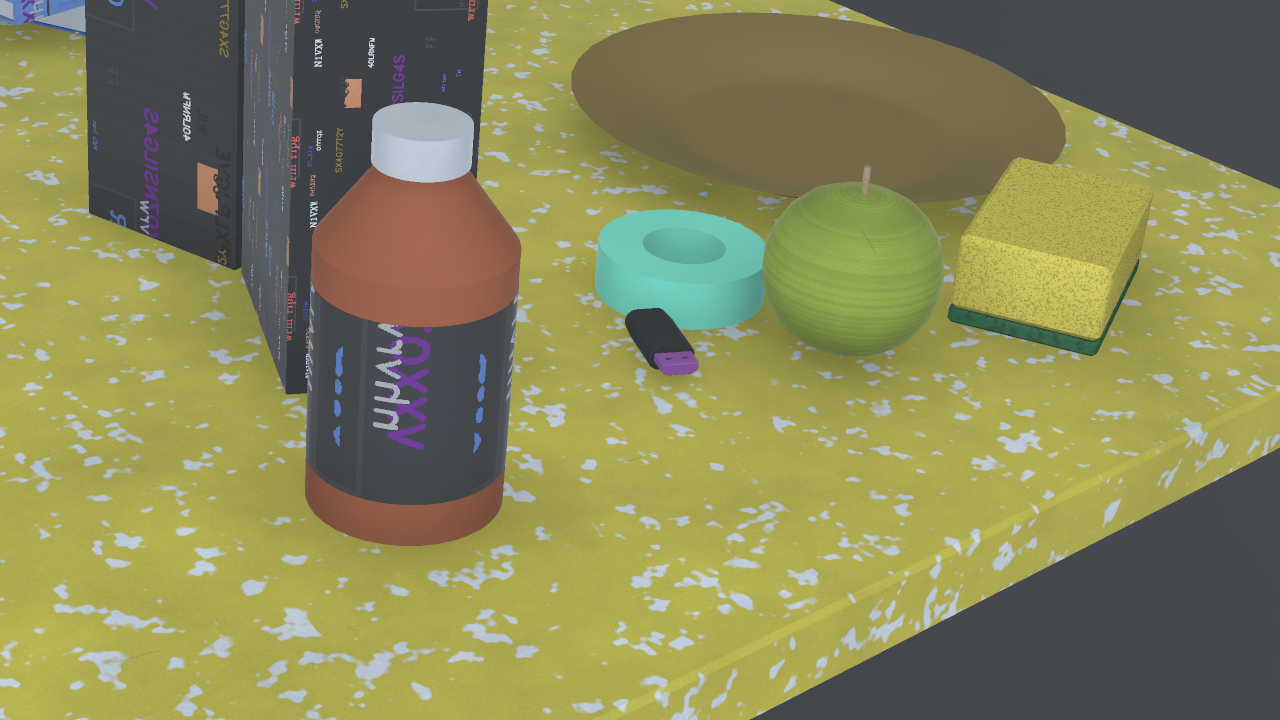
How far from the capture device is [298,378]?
0.809 metres

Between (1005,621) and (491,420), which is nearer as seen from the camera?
(491,420)

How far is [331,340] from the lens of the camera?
2.335 ft

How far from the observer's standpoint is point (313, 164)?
2.536ft

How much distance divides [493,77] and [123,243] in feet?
0.793

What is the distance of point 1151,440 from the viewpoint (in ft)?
2.754

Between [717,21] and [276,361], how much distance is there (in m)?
0.381

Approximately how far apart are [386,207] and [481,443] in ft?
0.269

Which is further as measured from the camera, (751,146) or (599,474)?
(751,146)

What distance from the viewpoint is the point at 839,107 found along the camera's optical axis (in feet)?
3.554

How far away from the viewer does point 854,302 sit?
840 mm

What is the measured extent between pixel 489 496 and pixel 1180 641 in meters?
0.840

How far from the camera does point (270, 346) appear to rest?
83.5 centimetres

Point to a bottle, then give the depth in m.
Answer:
(411, 340), 0.701 m

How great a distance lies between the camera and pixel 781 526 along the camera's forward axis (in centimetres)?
76.6

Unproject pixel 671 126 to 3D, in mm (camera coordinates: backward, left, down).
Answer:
(-1043, -14, -103)

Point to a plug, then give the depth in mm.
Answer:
[661, 341], 851 mm

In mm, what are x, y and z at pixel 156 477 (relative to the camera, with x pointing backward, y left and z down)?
(-757, 155, 38)

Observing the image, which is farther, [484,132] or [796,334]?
[484,132]
